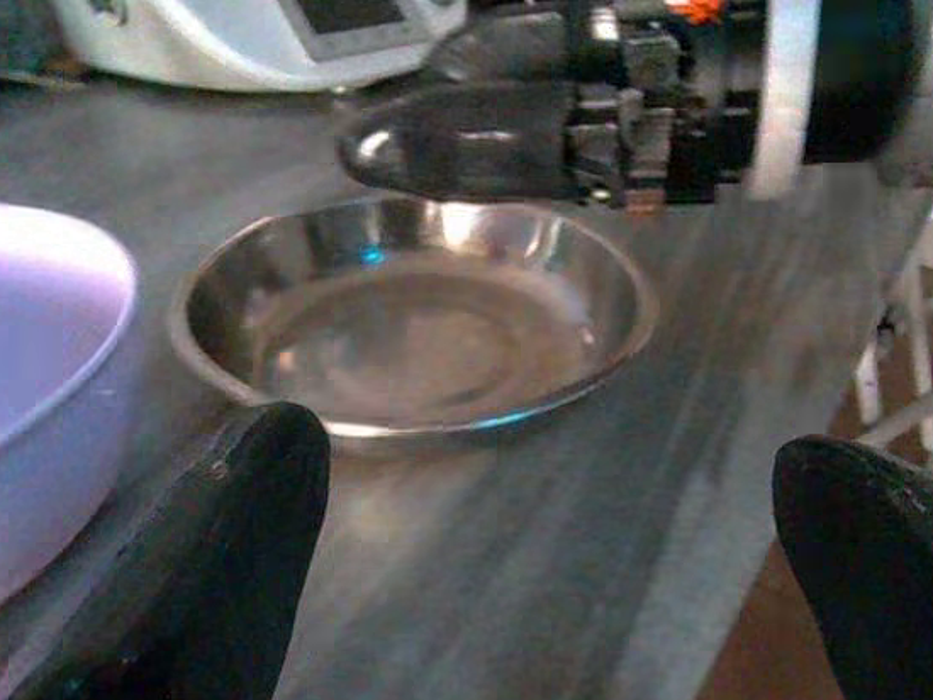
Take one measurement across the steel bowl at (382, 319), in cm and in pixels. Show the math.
Real size ~ 15.2 cm
Opposite edges: (175, 344), (649, 289)
Size in pixels = sqrt((649 - 175)**2 + (344 - 289)**2) = 477 px
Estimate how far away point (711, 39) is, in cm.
15.6
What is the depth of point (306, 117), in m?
0.456
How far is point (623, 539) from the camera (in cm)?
19.1
